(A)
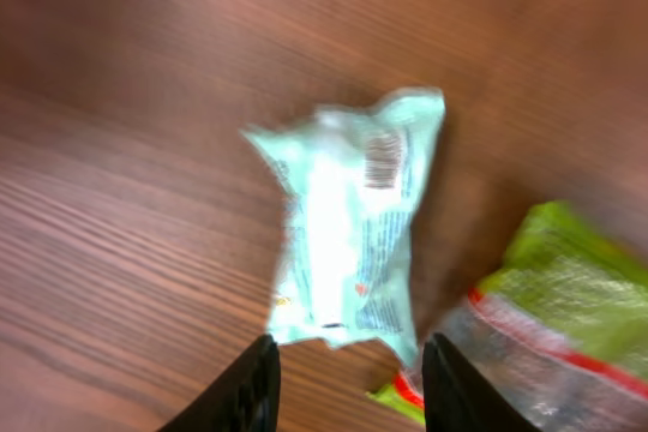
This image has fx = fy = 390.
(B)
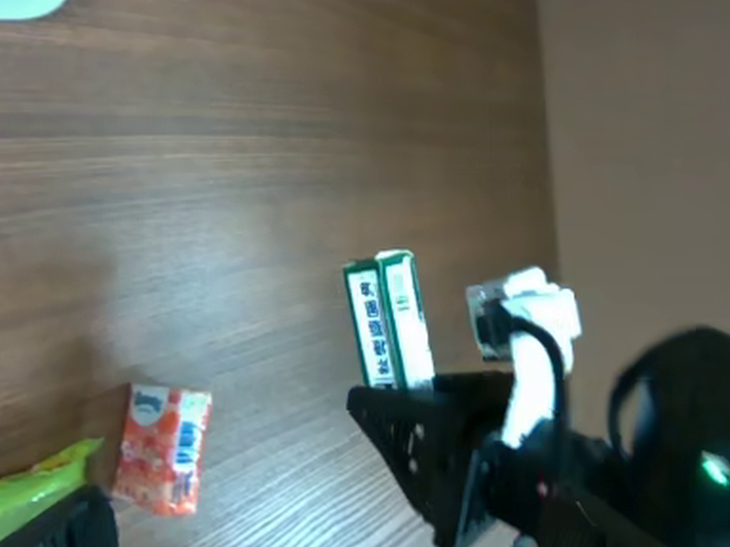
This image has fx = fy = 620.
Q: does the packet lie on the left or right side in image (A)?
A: right
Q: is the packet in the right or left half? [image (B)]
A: left
